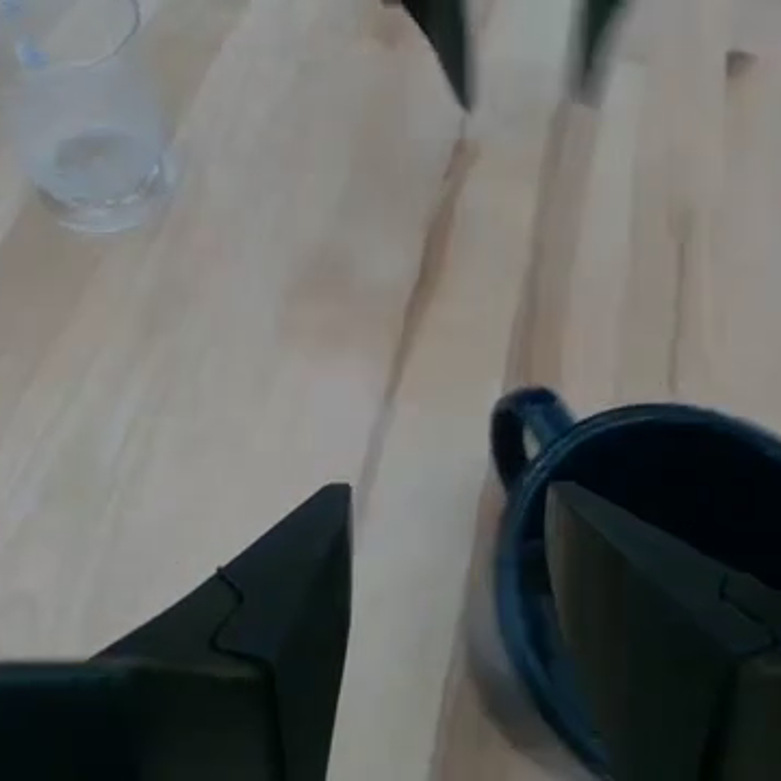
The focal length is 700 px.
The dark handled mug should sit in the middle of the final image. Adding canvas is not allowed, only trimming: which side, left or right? Left
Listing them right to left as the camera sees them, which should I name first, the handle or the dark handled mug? The dark handled mug
